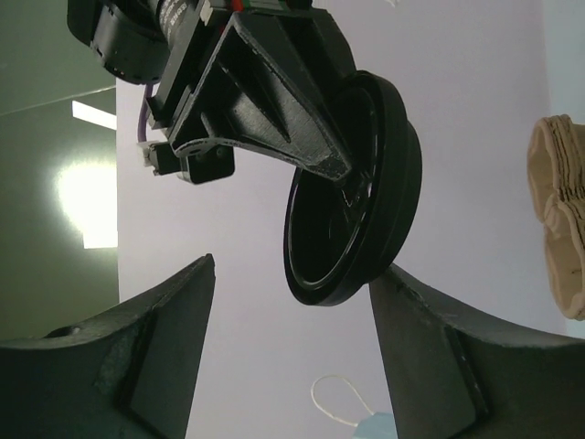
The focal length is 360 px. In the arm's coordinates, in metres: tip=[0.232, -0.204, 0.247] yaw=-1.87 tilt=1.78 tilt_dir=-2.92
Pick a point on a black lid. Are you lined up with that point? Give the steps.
Black lid: pixel (352, 183)
Spot straight below the gripper: (301, 264)
Offset right in the image ≈ -0.002 m
Offset up in the image ≈ -0.032 m (measured in the arm's xy plane; from this camera angle, the point appears above the landing spot)
Image right, in the arm's axes = (cos(yaw), sin(yaw)) = (cos(-1.87), sin(-1.87)) = (-0.295, -0.956)
Image up, in the arm's axes = (-sin(yaw), cos(yaw)) = (0.956, -0.295)
Move = offset right · image right + offset up · image up = -0.002 · (-0.295, -0.956) + (-0.032) · (0.956, -0.295) = (-0.030, 0.011) m
Target = tip + move = (0.232, -0.204) + (-0.030, 0.011) = (0.202, -0.193) m
Length of the move = √((-0.030)² + 0.011²) = 0.032 m
Lined up (within 0.02 m)? 0.032 ≥ 0.02, so no
